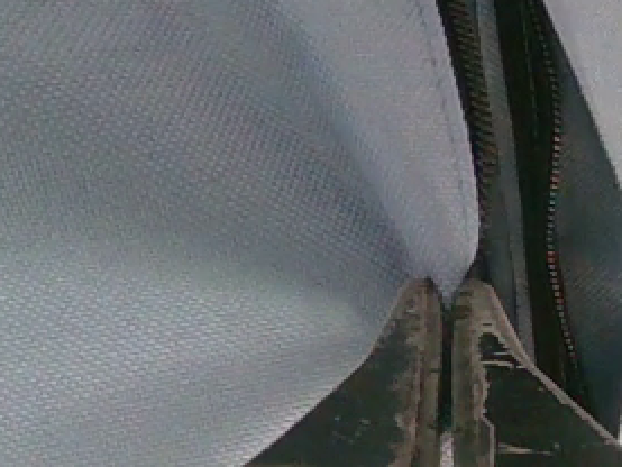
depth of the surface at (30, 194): 171 millimeters
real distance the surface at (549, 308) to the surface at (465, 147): 42 millimeters
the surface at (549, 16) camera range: 185 millimeters
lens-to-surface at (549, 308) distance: 197 millimeters
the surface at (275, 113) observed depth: 179 millimeters
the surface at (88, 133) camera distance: 172 millimeters
